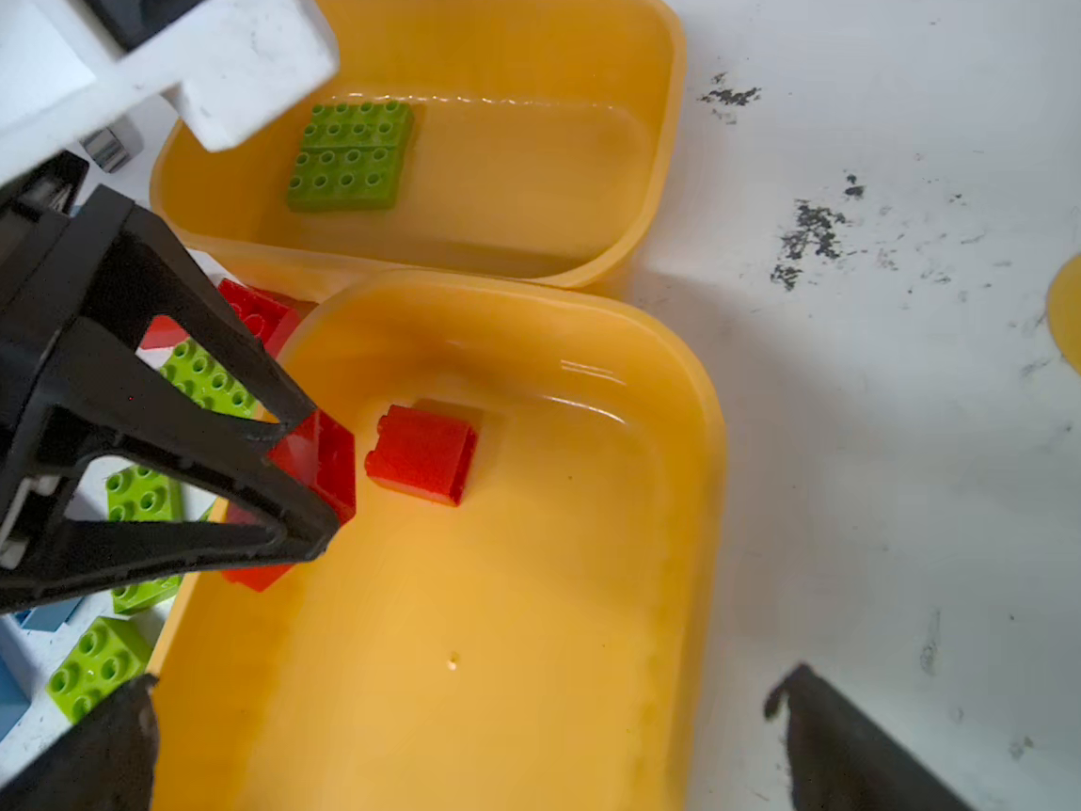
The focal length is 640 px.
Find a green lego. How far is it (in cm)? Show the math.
Pixel: (349, 156)
Edges: (297, 156), (404, 156)
Size in the image = 404 − 297 = 107 px
Real size ≈ 6.4 cm
Distance = focal length × real size ÷ size in the image = 640 × 6.4 ÷ 107 = 38.3 cm
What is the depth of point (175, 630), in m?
0.209
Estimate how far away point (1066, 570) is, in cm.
21.9
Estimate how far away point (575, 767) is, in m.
0.223
